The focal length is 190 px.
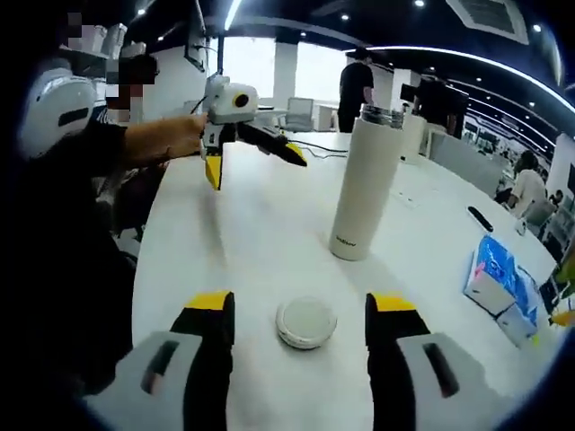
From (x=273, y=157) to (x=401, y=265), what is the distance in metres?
0.50

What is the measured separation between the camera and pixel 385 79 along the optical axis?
432.6 cm

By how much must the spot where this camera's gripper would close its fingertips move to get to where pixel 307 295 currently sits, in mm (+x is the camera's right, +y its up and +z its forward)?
(1, -54, 91)

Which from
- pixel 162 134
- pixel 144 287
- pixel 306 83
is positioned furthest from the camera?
pixel 306 83

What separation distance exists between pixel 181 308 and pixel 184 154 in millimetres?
609

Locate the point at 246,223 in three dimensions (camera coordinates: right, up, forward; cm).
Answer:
(-9.0, -2.7, 32.5)

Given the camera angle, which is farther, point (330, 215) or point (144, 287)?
point (330, 215)

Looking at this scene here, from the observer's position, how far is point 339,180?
0.50 meters

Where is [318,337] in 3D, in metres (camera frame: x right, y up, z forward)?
(0.019, -0.120, 0.146)

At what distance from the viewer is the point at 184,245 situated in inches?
10.45

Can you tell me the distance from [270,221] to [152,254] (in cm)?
22.2

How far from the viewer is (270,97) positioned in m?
3.98

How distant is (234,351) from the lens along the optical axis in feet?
0.49

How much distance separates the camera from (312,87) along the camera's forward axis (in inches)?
165.12

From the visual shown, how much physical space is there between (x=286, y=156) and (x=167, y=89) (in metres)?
4.44

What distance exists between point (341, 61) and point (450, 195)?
5.36 metres

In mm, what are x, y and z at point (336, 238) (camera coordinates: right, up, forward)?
(54, -42, 260)

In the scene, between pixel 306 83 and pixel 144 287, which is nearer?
pixel 144 287

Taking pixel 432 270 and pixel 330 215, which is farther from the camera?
pixel 330 215

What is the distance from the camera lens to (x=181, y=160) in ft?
1.93

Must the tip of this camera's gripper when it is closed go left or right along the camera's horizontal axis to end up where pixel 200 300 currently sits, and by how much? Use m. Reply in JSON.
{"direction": "left", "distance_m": 0.064}

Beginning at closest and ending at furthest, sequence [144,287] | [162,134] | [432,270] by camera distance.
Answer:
[144,287] → [432,270] → [162,134]

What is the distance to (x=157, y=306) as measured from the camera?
170 mm

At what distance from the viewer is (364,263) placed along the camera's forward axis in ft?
0.87

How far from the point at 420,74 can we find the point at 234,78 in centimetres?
511.1

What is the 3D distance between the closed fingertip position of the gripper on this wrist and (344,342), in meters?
0.11

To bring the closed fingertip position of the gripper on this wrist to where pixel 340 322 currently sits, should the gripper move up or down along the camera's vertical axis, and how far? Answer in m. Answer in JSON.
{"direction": "down", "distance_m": 0.080}
